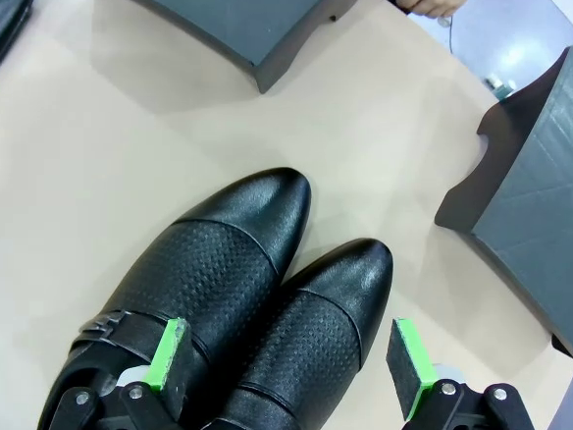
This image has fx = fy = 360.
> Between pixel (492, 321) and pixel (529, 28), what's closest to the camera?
pixel (492, 321)
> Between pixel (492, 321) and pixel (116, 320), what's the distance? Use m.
0.320 m
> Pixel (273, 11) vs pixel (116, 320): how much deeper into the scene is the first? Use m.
0.054 m
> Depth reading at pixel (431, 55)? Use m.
0.340 m
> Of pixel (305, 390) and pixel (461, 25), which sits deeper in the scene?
pixel (461, 25)
